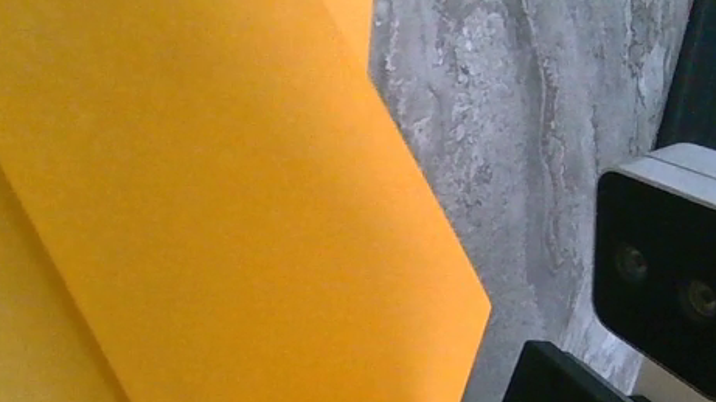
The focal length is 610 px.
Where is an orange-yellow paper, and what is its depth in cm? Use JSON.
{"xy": [225, 196], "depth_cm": 6.5}
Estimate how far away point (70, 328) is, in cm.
6.6
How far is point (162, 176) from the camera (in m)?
0.061
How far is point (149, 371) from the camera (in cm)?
7.0
